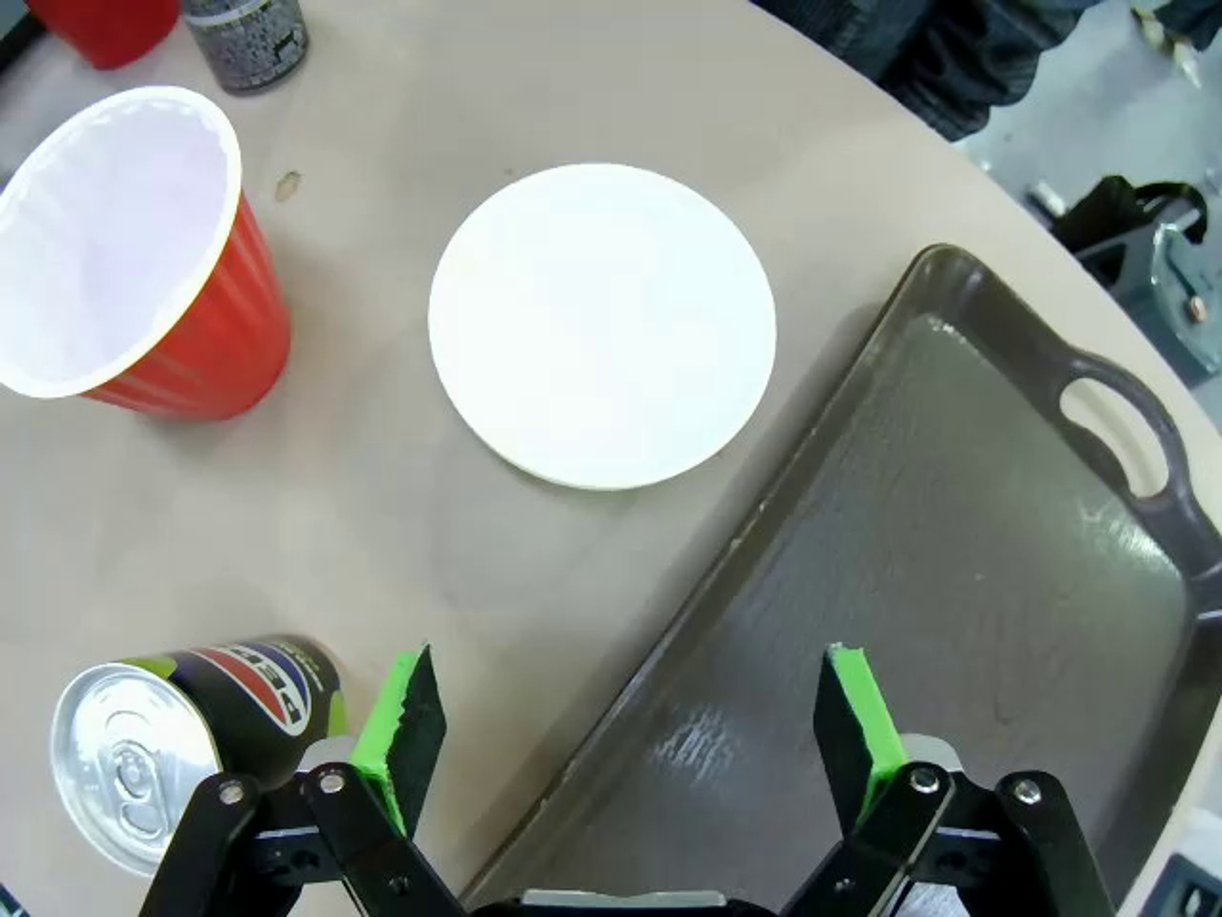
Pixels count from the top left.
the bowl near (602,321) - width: 11 centimeters
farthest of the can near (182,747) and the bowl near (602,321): the bowl
